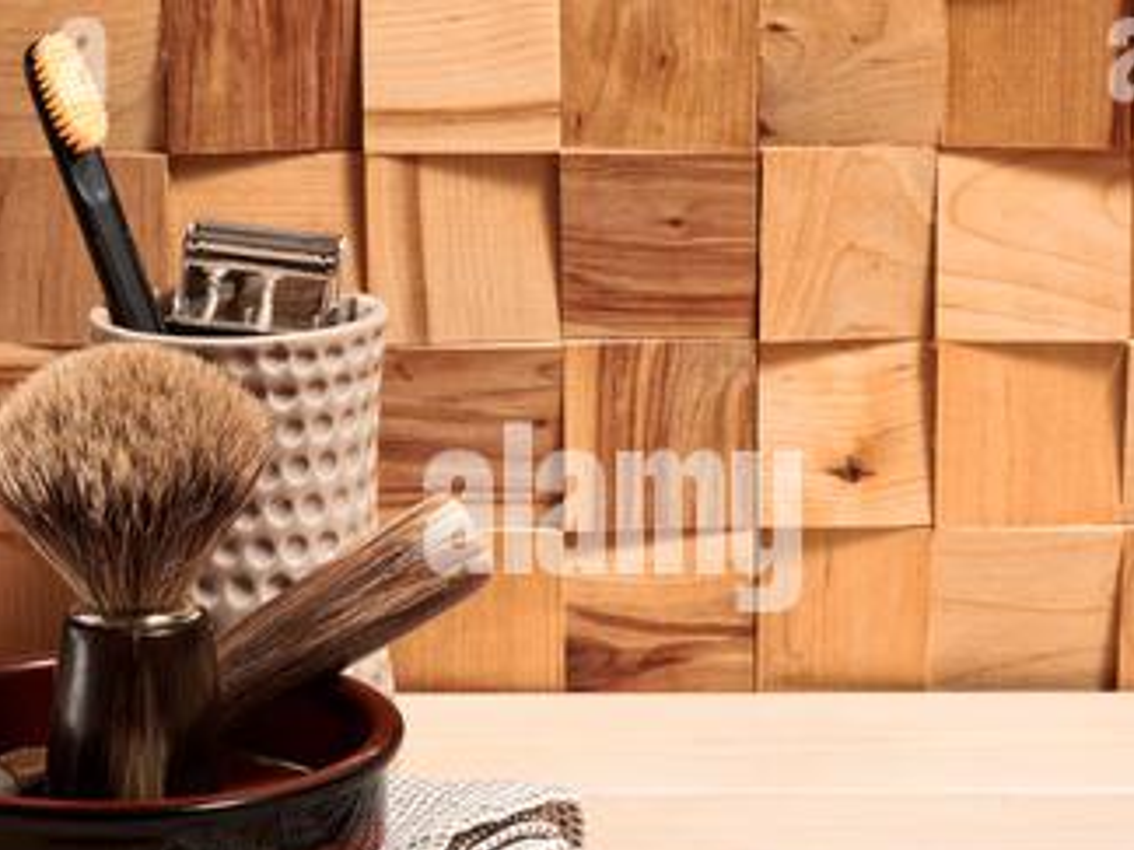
Prompt: Is the textured ceramic holder located at column 302, row 456's width bigger than 4 cm?
A) Yes
B) No
Response: A) Yes

Prompt: what length is the shaving brush located at column 127, row 550
A) 10.5 cm
B) 5.2 cm
C) 2.6 cm
Response: A) 10.5 cm

